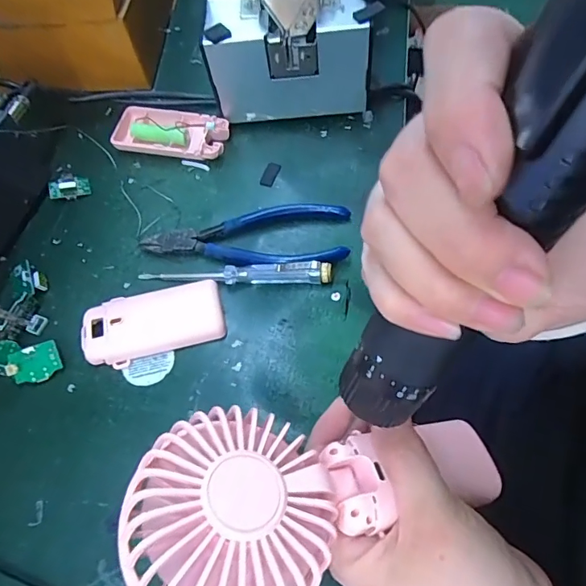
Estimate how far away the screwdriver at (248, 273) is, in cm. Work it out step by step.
Edges: (137, 275), (331, 274)
Actual size across the line of sight ≈ 13.7 cm
Apparent size = sqrt((331 - 137)^2 + (275 - 274)^2) = 194 px
Focal length ≈ 460 px
Depth = focal length * actual size / apparent size = 460 * 13.7 / 194 = 32.5 cm
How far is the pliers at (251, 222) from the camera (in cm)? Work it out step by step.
Edges: (151, 253), (343, 246)
Actual size across the line of sight ≈ 14.4 cm
Apparent size = sqrt((343 - 151)^2 + (253 - 246)^2) = 192 px
Depth = focal length * actual size / apparent size = 460 * 14.4 / 192 = 34.5 cm
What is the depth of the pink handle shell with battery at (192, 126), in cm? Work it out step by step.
Edges: (116, 125), (228, 139)
Actual size across the line of sight ≈ 9.7 cm
Apparent size = sqrt((228 - 116)^2 + (139 - 125)^2) = 113 px
Depth = focal length * actual size / apparent size = 460 * 9.7 / 113 = 39.5 cm
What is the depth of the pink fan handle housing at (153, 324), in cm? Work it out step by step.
Edges: (80, 343), (222, 308)
Actual size across the line of sight ≈ 9.9 cm
Apparent size = sqrt((222 - 80)^2 + (343 - 308)^2) = 146 px
Depth = focal length * actual size / apparent size = 460 * 9.9 / 146 = 31.2 cm
